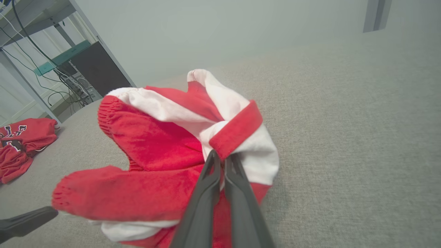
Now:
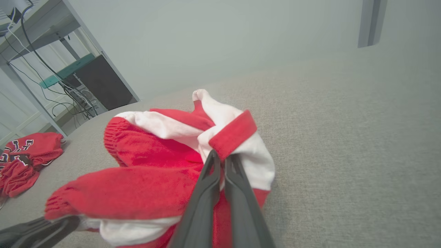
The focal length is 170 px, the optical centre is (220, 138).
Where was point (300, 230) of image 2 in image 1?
[306, 213]
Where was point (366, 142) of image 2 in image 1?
[376, 123]
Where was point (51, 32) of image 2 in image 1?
[45, 17]
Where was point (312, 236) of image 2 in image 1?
[319, 219]
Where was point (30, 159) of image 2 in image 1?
[23, 145]
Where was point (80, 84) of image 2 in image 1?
[76, 71]
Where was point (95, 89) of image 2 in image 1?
[91, 76]
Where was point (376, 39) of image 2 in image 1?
[383, 24]
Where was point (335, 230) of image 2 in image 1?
[343, 213]
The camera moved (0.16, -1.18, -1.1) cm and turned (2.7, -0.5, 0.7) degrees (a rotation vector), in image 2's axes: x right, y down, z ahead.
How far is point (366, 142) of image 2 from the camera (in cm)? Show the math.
Same point in image 1: (376, 123)
Lens distortion: too large to triangulate
Depth by eye ≈ 15.5 cm
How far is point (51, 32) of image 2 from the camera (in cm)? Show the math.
Same point in image 1: (45, 17)
Lens distortion: too large to triangulate
Depth by eye ≈ 106.7 cm
